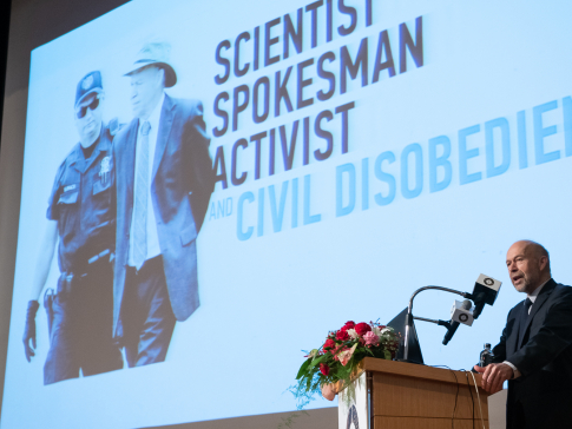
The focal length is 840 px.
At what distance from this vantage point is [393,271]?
364 cm

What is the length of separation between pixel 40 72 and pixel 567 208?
13.2ft

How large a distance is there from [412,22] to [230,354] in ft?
5.98

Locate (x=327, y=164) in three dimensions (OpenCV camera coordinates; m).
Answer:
(0.20, -0.24, 4.00)

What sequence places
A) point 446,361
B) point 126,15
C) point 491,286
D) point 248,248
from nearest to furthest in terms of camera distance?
point 491,286, point 446,361, point 248,248, point 126,15

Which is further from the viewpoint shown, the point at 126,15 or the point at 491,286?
the point at 126,15

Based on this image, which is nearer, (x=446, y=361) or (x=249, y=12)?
(x=446, y=361)

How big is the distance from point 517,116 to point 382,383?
1505 millimetres

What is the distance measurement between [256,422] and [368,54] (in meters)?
1.85

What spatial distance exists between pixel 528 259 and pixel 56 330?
3192 millimetres

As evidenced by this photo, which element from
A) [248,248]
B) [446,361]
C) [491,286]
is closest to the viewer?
[491,286]

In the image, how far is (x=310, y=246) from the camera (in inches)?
157

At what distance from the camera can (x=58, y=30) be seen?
591cm

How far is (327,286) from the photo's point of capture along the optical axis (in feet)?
12.7

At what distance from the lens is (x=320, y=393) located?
8.83ft

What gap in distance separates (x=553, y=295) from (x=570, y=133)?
769 millimetres

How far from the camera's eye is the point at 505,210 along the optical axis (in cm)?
335

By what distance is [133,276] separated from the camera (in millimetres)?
4752

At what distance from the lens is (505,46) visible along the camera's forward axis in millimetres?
3517

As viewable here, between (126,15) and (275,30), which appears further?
(126,15)

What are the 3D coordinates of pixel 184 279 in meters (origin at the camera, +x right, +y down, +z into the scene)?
(-0.54, 0.35, 4.46)

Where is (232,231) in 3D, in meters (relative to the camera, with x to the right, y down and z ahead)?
(-0.28, 0.09, 4.34)

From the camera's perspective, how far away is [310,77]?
423 cm
